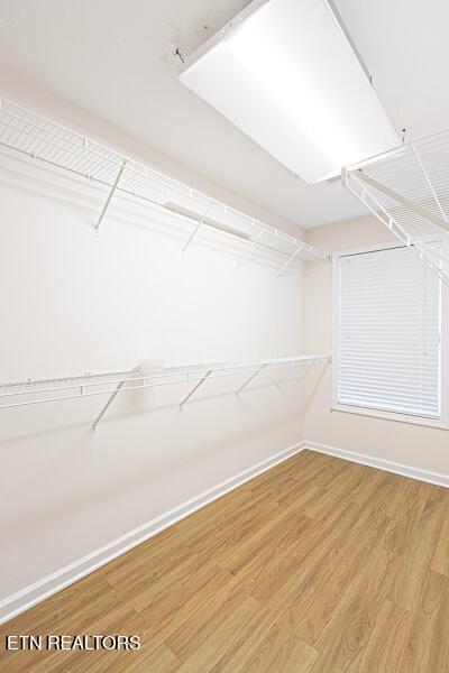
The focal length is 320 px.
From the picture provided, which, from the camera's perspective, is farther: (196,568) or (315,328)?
(315,328)

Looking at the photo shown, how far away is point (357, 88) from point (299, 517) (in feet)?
7.70

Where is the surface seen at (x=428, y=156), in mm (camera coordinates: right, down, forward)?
(1211, -1071, 1875)

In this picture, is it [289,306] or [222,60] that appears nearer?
[222,60]

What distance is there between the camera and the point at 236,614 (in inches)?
54.9

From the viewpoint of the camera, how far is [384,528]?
2.00 m

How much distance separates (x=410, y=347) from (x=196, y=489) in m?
2.13

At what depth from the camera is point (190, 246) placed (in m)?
2.13

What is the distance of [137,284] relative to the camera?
6.01 feet

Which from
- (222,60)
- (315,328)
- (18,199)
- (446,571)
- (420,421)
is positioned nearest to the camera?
(222,60)

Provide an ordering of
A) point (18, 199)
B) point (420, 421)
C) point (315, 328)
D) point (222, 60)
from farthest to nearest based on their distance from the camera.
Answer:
point (315, 328)
point (420, 421)
point (18, 199)
point (222, 60)

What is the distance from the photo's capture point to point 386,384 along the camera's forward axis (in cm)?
289

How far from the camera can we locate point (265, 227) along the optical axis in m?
2.36

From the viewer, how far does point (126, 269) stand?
69.9 inches

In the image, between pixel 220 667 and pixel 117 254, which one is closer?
pixel 220 667

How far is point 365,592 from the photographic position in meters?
1.51

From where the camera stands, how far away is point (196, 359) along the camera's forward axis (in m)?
2.18

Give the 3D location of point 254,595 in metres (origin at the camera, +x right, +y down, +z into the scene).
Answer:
(0.14, 1.23, 1.50)

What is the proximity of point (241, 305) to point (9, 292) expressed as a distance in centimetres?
160

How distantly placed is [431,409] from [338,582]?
172 centimetres

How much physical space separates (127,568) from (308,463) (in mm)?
1850

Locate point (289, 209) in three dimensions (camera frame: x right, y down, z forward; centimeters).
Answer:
(57, -113, 279)

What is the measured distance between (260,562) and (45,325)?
1.66 metres
